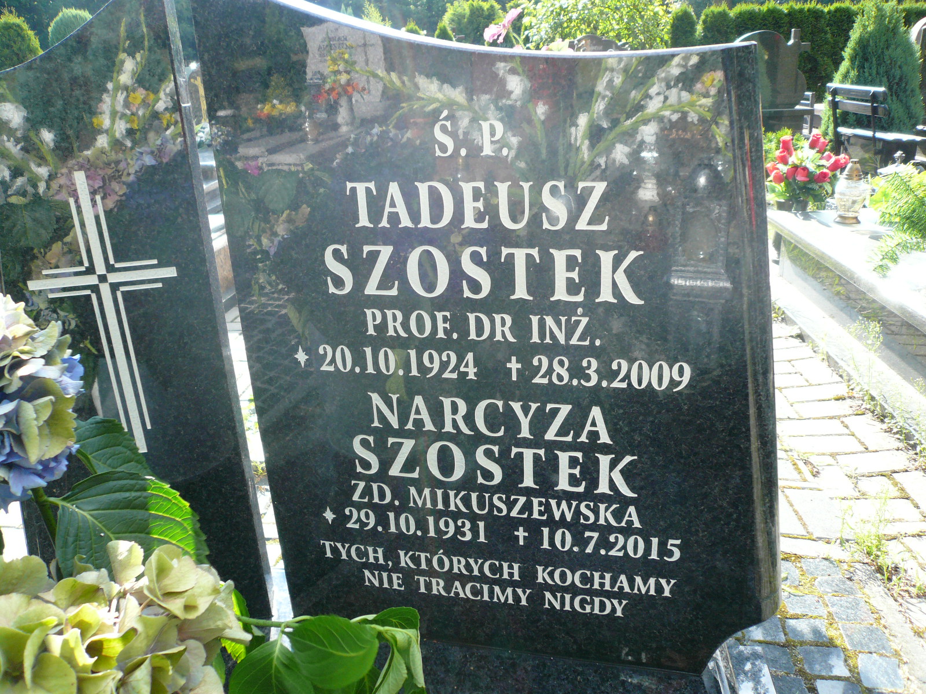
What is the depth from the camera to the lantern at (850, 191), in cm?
305.3
